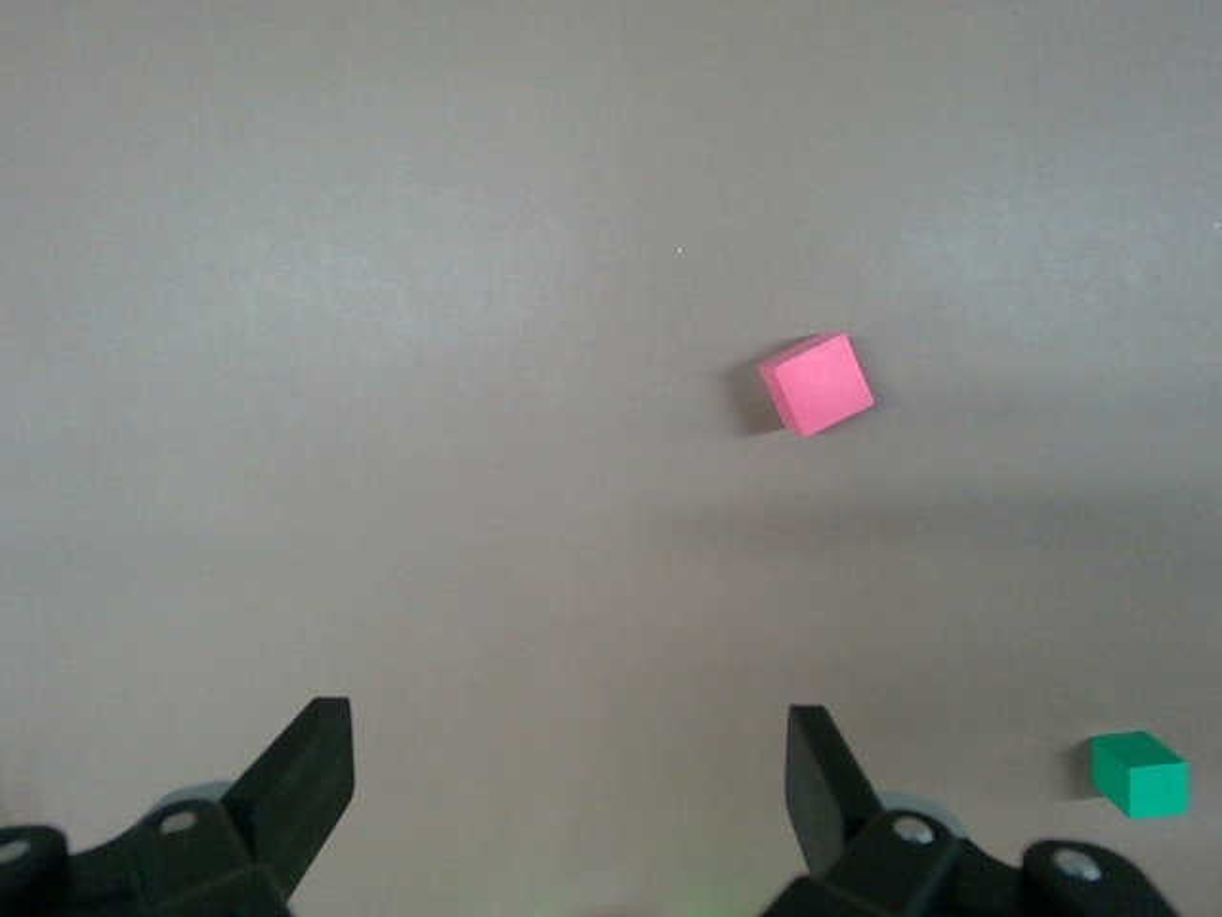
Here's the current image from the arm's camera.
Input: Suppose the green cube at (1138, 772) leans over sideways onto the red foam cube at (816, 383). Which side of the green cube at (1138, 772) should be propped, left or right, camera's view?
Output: Left
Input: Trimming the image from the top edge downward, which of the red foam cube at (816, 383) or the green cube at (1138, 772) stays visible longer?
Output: The green cube
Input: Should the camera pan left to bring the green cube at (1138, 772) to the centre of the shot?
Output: No
